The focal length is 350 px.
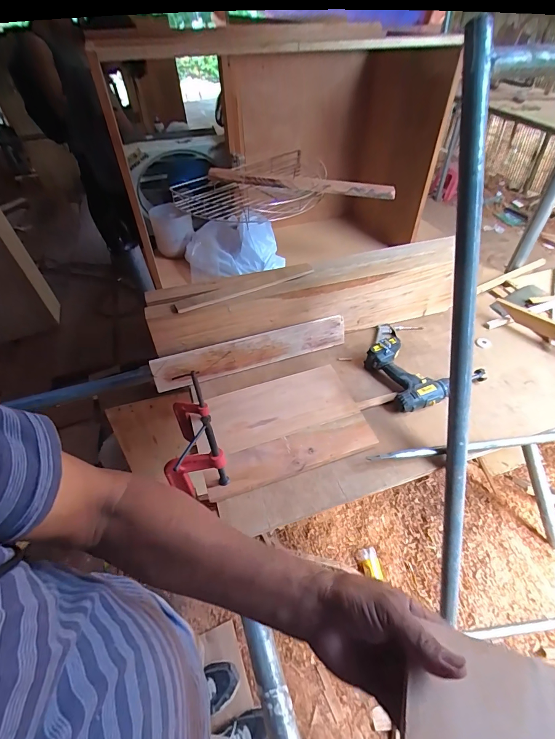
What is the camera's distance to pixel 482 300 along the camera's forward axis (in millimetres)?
1168

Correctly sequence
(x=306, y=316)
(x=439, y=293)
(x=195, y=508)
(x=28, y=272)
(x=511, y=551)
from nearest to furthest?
(x=195, y=508) → (x=306, y=316) → (x=439, y=293) → (x=511, y=551) → (x=28, y=272)

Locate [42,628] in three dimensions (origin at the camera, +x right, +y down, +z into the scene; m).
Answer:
(-0.139, 0.153, 0.208)

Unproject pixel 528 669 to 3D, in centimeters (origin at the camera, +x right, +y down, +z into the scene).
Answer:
(18.8, 22.4, 26.4)

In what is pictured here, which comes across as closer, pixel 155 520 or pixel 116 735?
pixel 116 735

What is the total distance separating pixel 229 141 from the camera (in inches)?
41.74

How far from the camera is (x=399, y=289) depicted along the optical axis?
1.025m

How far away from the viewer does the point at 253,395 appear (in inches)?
35.41

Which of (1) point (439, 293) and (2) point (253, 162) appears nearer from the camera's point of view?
(1) point (439, 293)

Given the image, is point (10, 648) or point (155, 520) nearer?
point (10, 648)

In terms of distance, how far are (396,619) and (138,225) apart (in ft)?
3.552

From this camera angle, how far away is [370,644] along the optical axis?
0.942ft

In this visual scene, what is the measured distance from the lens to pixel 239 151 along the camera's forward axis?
3.791ft

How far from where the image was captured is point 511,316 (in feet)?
3.566

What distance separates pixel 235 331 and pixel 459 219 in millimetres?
563

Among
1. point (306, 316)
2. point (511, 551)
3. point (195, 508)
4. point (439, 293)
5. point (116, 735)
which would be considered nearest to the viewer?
point (116, 735)

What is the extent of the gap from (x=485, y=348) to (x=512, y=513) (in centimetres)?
75.3

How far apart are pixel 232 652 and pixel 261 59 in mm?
1593

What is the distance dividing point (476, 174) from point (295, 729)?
92.9 centimetres

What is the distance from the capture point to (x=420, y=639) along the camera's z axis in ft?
0.877

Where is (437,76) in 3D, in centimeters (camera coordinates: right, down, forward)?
(42.6, -78.0, 93.7)

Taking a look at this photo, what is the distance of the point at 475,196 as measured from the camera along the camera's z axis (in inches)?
23.79

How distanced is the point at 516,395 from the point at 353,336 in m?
0.453
